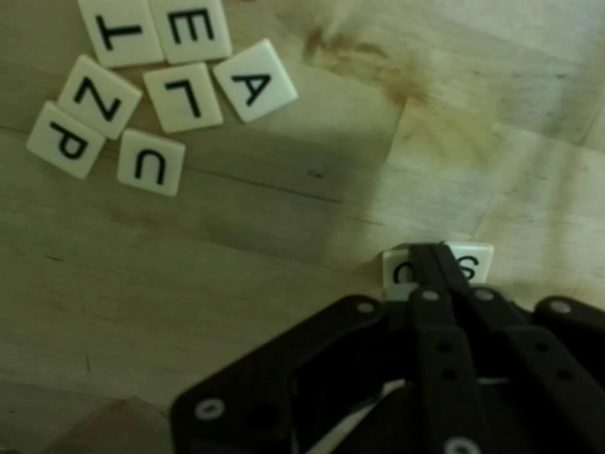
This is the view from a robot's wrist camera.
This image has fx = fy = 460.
Work out which of the surface at (539, 148) and the surface at (492, 260) is closer to the camera.
I'd say the surface at (539, 148).
Give the depth of the half-hidden tile at (396, 267) relative to the camera.
Looks like 6.8 inches.
Is the surface at (70, 209) less than 2.8 inches away from where the picture was taken?
No.
Checking: how far is the surface at (30, 181) from my camera right now?
6.4 inches or so.
Depth of the surface at (210, 219) from the viewer?
Depth: 6.6 inches.
what is distance of the surface at (284, 285) to the camera
7.1 inches, roughly.
